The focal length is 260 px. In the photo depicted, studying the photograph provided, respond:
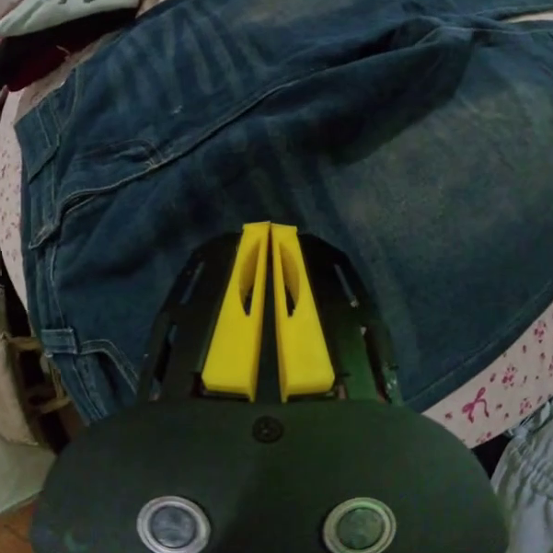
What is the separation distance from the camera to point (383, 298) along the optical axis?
0.540 ft

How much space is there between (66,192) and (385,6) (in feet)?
1.23

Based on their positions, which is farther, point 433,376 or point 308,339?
point 433,376

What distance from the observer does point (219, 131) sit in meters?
0.17

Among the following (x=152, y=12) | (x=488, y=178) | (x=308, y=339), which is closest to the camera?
(x=308, y=339)

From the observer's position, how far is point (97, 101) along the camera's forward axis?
0.19 metres

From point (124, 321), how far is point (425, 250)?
223 millimetres

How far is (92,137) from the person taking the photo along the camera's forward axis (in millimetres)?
187

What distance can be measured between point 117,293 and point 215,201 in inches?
4.14

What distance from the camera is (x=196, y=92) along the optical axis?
186 mm

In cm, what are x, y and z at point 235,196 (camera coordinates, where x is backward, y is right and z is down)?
(-16.7, -2.8, -5.3)

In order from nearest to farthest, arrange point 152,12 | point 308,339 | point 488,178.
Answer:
point 308,339 < point 488,178 < point 152,12

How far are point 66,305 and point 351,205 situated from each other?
242mm

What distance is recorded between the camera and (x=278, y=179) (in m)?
0.16

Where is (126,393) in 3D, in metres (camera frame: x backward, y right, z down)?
(-0.180, -0.118, 0.099)

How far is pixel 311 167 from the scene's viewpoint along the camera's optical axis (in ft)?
0.54

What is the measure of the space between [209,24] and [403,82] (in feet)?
0.73

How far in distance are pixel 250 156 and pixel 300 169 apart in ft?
0.12

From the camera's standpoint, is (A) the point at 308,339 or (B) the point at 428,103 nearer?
(A) the point at 308,339

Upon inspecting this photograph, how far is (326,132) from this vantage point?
15.8 cm

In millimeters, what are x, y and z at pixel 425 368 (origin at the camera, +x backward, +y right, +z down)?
(-161, 103, 68)

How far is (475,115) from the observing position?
0.514 ft

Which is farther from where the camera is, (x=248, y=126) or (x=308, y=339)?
(x=248, y=126)
